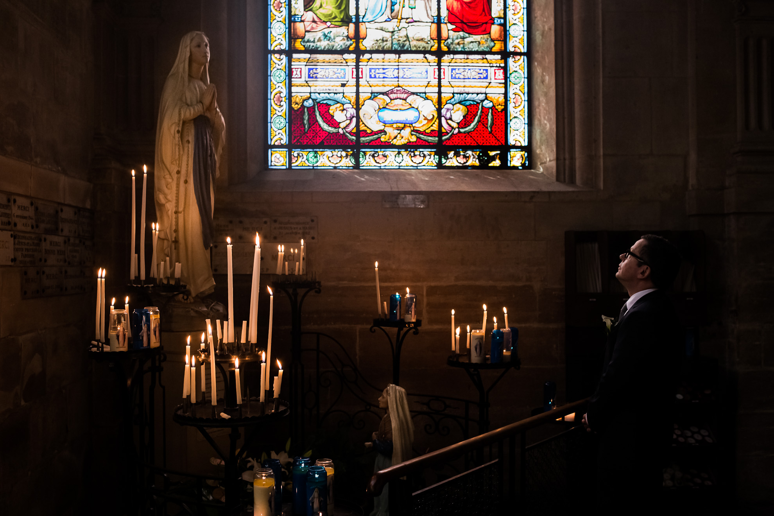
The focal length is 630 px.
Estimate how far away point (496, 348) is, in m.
3.791
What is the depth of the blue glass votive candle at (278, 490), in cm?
251.0
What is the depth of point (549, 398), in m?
3.598
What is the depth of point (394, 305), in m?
4.242
